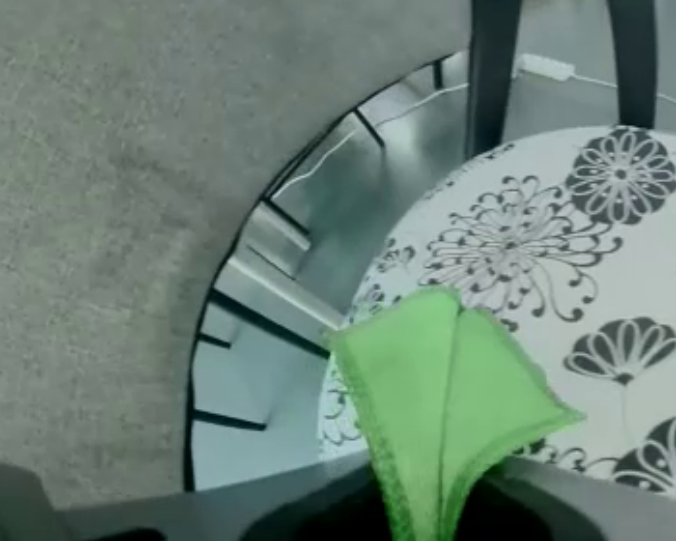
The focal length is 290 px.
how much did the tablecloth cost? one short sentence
i can't tell the price of the tablecloth from a photo.
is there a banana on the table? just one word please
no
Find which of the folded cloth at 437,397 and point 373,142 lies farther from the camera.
point 373,142
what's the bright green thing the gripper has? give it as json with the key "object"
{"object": "cloth"}
